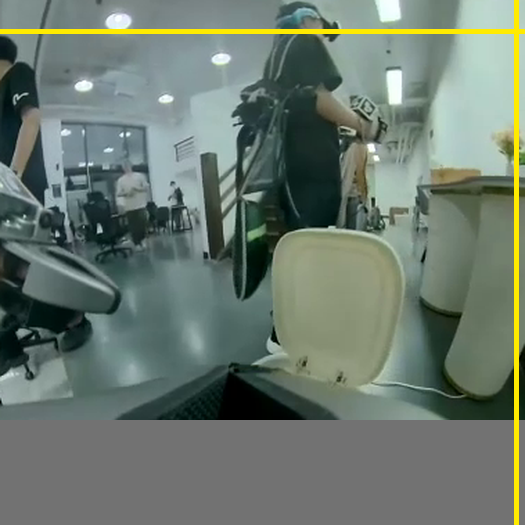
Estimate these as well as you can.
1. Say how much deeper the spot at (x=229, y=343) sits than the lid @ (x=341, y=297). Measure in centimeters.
66.2
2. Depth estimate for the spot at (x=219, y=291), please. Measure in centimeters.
162.2
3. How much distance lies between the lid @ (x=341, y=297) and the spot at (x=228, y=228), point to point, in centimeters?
260.0
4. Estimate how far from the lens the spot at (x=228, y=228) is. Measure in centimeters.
280.8
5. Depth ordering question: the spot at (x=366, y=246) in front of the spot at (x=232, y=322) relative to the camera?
yes
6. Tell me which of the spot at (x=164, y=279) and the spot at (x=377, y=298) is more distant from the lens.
spot at (x=164, y=279)
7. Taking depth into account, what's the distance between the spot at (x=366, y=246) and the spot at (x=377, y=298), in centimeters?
7.0
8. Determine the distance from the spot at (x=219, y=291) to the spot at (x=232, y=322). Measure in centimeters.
50.6
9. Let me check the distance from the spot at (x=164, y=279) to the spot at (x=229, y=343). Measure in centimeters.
135.4
